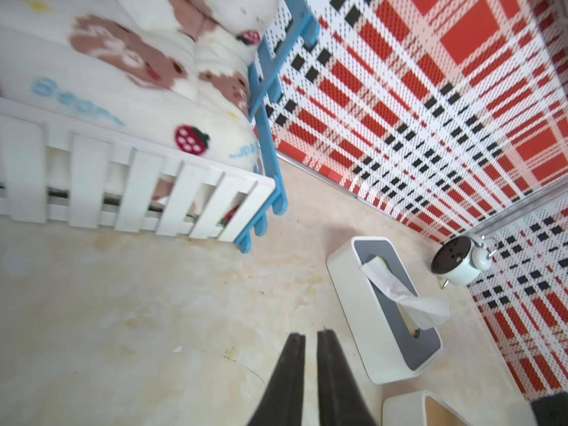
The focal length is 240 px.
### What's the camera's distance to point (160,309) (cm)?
Depth: 22.7 cm.

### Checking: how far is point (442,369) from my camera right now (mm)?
Point (442,369) sits about 403 mm away.

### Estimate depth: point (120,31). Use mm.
Estimated at 235 mm.

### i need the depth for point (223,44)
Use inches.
Approximately 13.0 in.

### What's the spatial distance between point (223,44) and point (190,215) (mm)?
The distance is about 226 mm.

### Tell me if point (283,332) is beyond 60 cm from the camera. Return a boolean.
False

